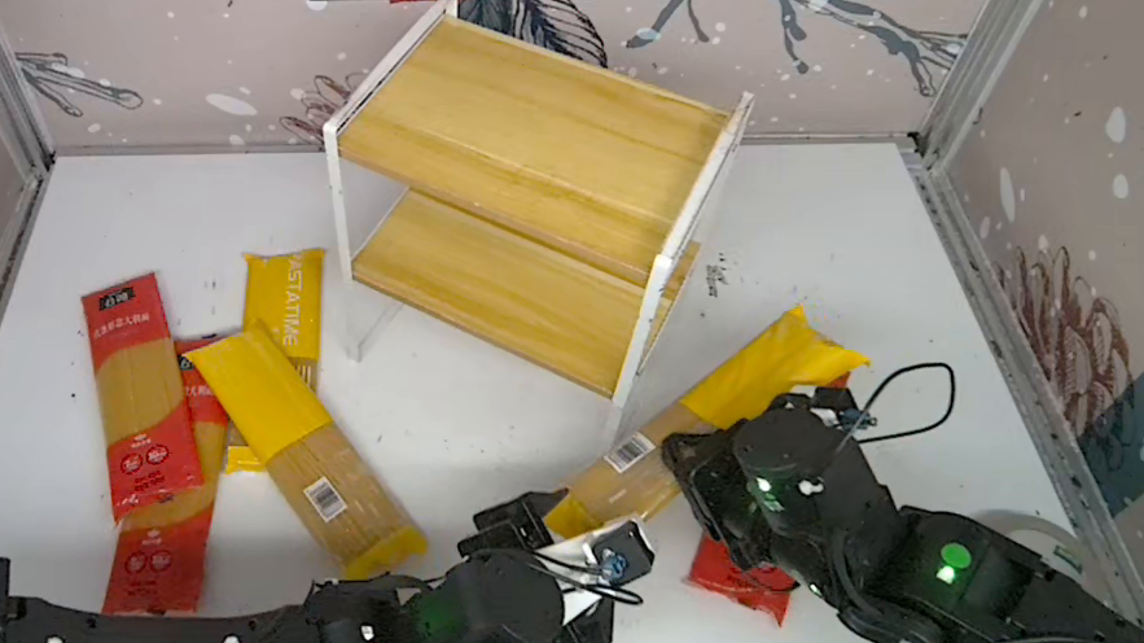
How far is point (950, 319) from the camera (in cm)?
107.7
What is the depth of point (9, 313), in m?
1.079
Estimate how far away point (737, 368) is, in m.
0.818
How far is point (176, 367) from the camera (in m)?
0.997
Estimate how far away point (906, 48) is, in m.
1.176
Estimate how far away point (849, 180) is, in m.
1.215
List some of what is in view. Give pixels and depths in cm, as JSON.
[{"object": "wooden two-tier shelf rack", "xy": [537, 204], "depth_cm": 73.7}]
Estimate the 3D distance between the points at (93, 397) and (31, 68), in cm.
44.7
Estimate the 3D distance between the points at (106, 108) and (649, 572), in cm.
91.8
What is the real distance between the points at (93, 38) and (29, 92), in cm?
13.7
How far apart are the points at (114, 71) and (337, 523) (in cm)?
65.0
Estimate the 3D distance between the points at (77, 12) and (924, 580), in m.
1.027
